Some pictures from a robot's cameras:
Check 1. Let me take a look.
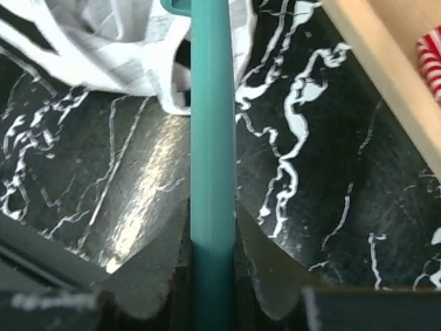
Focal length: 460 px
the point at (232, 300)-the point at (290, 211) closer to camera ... the point at (232, 300)
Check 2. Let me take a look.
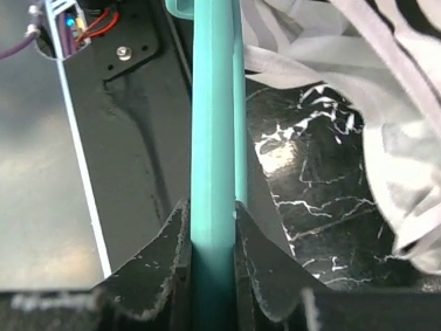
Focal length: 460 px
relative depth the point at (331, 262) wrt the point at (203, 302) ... 24.2 centimeters
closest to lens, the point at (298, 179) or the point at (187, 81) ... the point at (298, 179)
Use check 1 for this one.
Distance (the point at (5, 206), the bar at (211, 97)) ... 35.3 centimeters
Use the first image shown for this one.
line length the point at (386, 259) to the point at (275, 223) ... 8.4 centimeters
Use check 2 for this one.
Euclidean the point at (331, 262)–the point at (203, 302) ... 26.0 centimeters
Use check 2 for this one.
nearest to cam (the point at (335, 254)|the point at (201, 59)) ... the point at (201, 59)
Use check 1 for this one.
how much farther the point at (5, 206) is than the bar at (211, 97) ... 29.4 centimeters
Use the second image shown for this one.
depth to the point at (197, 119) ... 10.9 centimeters
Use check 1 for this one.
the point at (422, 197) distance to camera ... 32.8 centimeters
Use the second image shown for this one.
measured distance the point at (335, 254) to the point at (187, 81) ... 19.9 centimeters
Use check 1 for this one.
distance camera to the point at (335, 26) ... 34.1 centimeters
